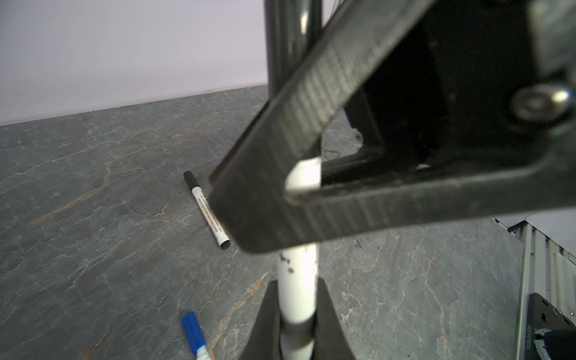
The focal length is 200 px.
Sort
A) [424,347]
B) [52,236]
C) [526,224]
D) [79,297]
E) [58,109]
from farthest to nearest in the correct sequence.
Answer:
[526,224] → [58,109] → [424,347] → [52,236] → [79,297]

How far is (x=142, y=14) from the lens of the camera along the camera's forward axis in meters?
0.358

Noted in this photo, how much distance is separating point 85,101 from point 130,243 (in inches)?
11.50

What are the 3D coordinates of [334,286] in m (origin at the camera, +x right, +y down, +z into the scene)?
(0.060, 0.144, 0.286)

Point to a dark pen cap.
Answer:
[292, 46]

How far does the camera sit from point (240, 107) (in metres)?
0.492

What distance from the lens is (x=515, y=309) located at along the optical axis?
0.339 metres

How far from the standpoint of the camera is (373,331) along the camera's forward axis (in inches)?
10.36

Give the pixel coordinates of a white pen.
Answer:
(298, 274)

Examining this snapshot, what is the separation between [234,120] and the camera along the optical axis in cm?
45.4

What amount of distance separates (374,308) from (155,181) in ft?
1.201

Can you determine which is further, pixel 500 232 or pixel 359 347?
pixel 500 232

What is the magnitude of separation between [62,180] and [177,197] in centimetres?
14.8

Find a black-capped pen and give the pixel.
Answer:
(207,211)

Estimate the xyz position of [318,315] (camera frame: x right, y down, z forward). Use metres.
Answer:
(0.008, 0.040, 0.063)

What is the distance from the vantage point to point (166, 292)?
233 millimetres

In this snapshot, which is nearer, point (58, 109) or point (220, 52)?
point (58, 109)

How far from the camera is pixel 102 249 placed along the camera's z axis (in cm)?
24.3

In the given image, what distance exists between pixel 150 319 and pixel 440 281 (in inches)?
16.29

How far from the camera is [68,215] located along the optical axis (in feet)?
0.840
